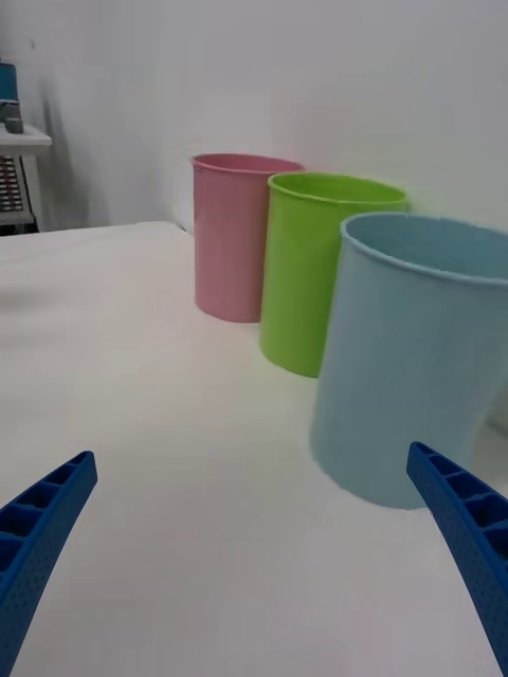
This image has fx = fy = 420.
Which one is more in the foreground, point (270, 325) or the light blue bin at (418, 360)?
=> The light blue bin at (418, 360).
quick check: the pink bin at (233, 238) or the lime green bin at (318, 275) closer to cam?
=> The lime green bin.
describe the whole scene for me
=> A white tabletop runs along a plain white wall, with a row of colored open-top bins standing on it. Blue gripper fingers reach in from the lower left and right. Part of another white table with some items on it shows in the background at the upper left.
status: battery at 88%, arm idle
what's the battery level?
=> The battery is at 88%.
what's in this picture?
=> Three round bins in pink, lime green and light blue stand in a row on a white surface next to a white wall, with blue gripper fingers at the edges.
Quick sanity check: point (139, 403) more than 100 cm out from the camera?
=> No.
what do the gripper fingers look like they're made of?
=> Blue plastic or rubber
